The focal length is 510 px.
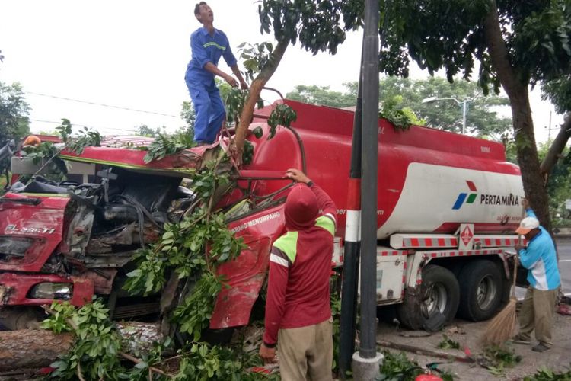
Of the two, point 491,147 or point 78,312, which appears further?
point 491,147

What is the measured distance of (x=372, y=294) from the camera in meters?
4.10

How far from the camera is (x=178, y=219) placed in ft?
16.0

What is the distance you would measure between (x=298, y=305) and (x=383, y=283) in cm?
307

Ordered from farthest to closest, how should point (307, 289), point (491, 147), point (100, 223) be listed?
point (491, 147) → point (100, 223) → point (307, 289)

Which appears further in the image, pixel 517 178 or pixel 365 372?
pixel 517 178

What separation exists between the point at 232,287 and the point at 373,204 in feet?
4.30

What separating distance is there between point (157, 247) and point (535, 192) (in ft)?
16.5

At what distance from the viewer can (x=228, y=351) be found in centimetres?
398

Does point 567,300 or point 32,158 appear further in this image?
point 567,300

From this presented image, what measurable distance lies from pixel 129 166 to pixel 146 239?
681 mm

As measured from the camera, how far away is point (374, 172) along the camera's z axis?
13.4 ft

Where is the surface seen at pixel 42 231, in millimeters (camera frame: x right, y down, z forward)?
(-2046, 343, 4297)

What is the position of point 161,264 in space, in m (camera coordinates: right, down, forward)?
(-1.00, 0.60, 4.13)

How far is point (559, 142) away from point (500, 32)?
7.60 feet

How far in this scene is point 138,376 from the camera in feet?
12.5

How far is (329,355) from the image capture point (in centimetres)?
331

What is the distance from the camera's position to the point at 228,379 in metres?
3.80

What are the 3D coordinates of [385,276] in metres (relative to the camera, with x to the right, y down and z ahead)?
(1.17, 1.01, 5.97)

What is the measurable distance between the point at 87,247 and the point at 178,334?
1086 mm

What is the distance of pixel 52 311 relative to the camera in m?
4.06

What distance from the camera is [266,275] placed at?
416cm

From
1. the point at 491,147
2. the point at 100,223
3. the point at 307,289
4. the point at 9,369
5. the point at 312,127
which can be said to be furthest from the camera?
the point at 491,147
